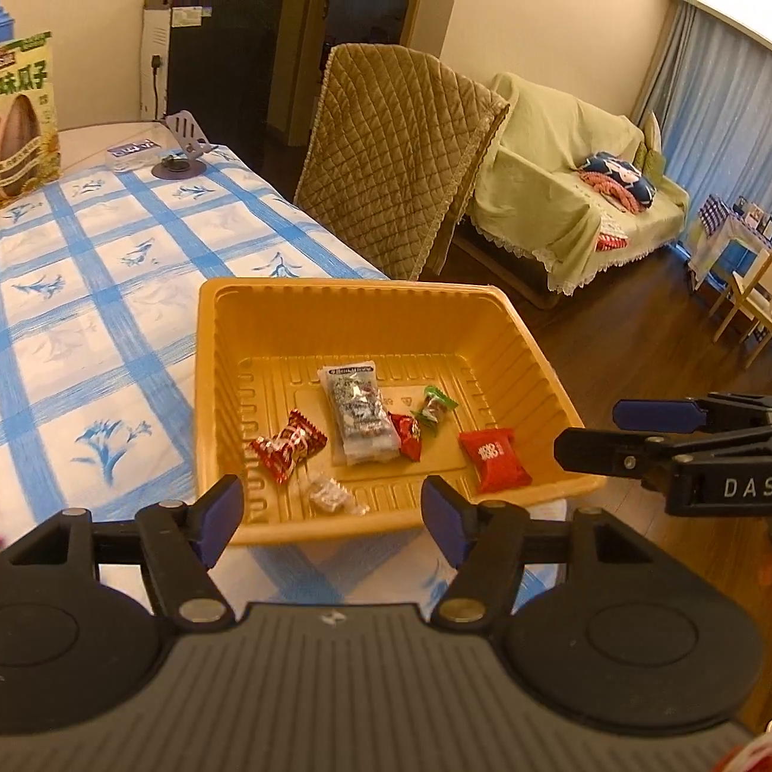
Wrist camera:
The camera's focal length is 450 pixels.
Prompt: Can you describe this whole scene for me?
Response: A gripper reaches toward a yellow-orange tray holding a few small wrapped items, set on a table with a blue and white cloth. Behind it are a chair with a quilted cover and a sofa draped in pale green fabric. Blue-grey curtains hang at the right of the room, above a dark wood floor.

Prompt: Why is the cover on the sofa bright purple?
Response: It isn't purple; it's pale green.

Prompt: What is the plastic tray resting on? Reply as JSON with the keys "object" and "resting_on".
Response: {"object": "plastic tray", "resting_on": "table with a patterned tablecloth"}

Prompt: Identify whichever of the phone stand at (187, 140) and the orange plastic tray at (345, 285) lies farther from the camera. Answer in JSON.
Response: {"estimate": "phone stand"}

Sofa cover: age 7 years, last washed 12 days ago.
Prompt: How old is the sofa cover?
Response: The sofa cover is 7 years old.

